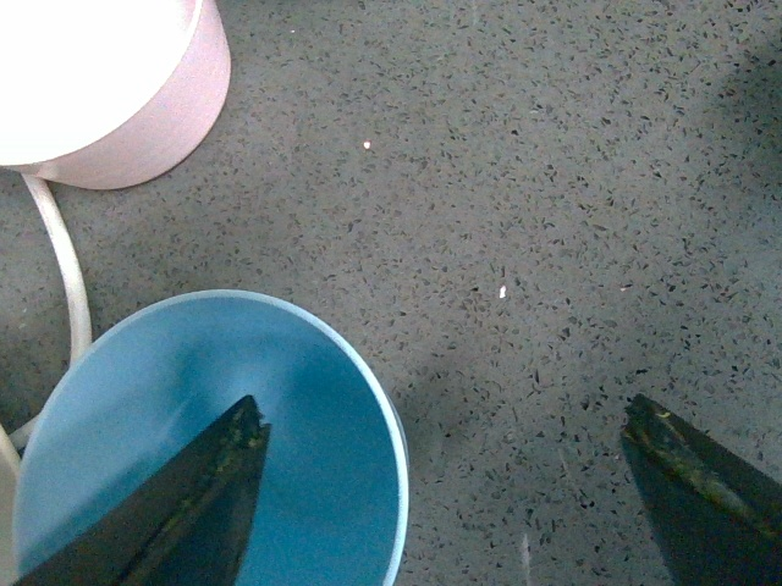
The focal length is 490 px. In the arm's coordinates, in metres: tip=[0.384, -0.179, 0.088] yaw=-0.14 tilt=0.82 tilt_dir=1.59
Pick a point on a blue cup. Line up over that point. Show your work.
Blue cup: at (183, 359)
Where the gripper would land: (451, 409)
Error right in the picture ~ -0.064 m
Error up in the picture ~ 0.008 m
Picture right, in the arm's axes = (cos(yaw), sin(yaw)) = (cos(-0.14), sin(-0.14)) = (0.990, -0.140)
Picture up, in the arm's axes = (-sin(yaw), cos(yaw)) = (0.140, 0.990)
Move = error right * picture right + error up * picture up = -0.064 * (0.990, -0.140) + 0.008 * (0.140, 0.990) = (-0.062, 0.017) m
New position = tip + move = (0.384, -0.179) + (-0.062, 0.017) = (0.322, -0.162) m
Distance to move = sqrt((-0.062)**2 + 0.017**2) = 0.064 m
Lined up before the move (within 0.02 m)? 0.064 >= 0.02, so no
